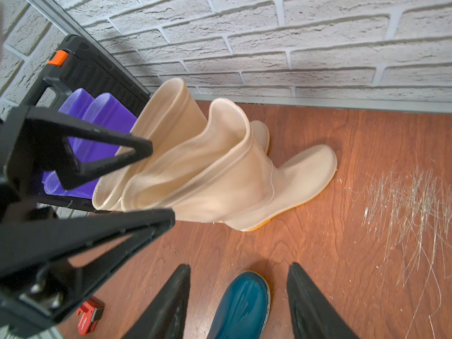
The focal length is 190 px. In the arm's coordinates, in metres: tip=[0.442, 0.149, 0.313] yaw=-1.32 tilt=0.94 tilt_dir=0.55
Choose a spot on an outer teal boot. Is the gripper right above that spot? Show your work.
Outer teal boot: at (240, 318)
Where the gripper would land: (301, 263)
Gap right in the picture ≈ -0.106 m
Gap up in the picture ≈ -0.079 m
Picture right, in the arm's axes = (cos(yaw), sin(yaw)) = (cos(-1.32), sin(-1.32)) = (0.248, -0.969)
Picture up, in the arm's axes = (-sin(yaw), cos(yaw)) = (0.969, 0.248)
Move = gap right · picture right + gap up · picture up = -0.106 · (0.248, -0.969) + (-0.079) · (0.969, 0.248) = (-0.103, 0.083) m
Target = tip + move = (0.442, 0.149) + (-0.103, 0.083) = (0.339, 0.232) m
Distance to move = √((-0.103)² + 0.083²) = 0.132 m
Lined up (within 0.02 m)? 0.132 ≥ 0.02, so no
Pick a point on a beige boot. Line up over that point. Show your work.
Beige boot: at (215, 178)
Where the gripper would land: (301, 263)
Gap right in the picture ≈ -0.050 m
Gap up in the picture ≈ 0.076 m
Picture right, in the arm's axes = (cos(yaw), sin(yaw)) = (cos(-1.32), sin(-1.32)) = (0.248, -0.969)
Picture up, in the arm's axes = (-sin(yaw), cos(yaw)) = (0.969, 0.248)
Move = gap right · picture right + gap up · picture up = -0.050 · (0.248, -0.969) + 0.076 · (0.969, 0.248) = (0.061, 0.067) m
Target = tip + move = (0.442, 0.149) + (0.061, 0.067) = (0.503, 0.216) m
Distance to move = √(0.061² + 0.067²) = 0.091 m
Lined up to begin with (within 0.02 m)? 0.091 ≥ 0.02, so no
